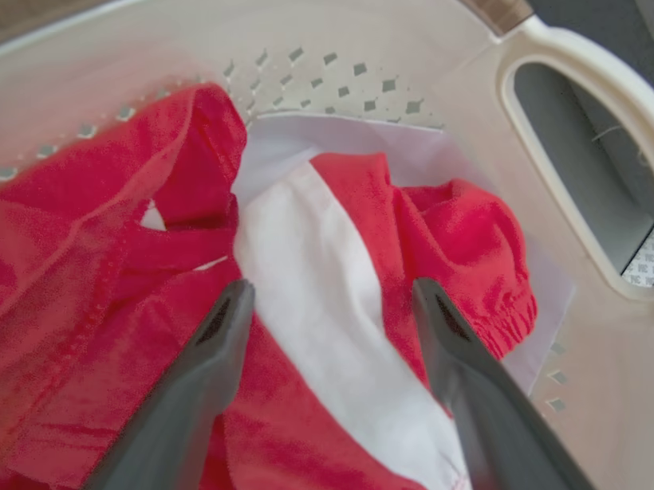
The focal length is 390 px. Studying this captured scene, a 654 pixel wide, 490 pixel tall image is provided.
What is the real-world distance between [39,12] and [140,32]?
0.026 m

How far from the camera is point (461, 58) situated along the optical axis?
129 millimetres

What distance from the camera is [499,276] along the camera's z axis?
13.0 centimetres

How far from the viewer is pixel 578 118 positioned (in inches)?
11.12

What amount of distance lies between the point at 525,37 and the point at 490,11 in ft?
0.042

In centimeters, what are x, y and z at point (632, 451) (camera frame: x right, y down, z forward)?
(10.9, 7.4, 13.2)

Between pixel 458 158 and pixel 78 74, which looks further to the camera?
pixel 458 158

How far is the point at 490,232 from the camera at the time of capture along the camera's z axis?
137mm

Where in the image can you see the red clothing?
[53, 273]

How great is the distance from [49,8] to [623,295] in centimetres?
19.4

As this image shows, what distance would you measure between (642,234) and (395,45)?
0.276 meters

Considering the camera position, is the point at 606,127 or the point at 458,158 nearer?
the point at 458,158

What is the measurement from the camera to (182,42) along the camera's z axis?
122mm

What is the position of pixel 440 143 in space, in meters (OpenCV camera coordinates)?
(0.045, -0.040, 0.155)

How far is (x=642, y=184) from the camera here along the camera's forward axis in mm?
273

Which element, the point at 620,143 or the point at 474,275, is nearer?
the point at 474,275

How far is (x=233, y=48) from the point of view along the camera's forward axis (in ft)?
0.442

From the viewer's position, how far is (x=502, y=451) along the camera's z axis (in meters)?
0.062
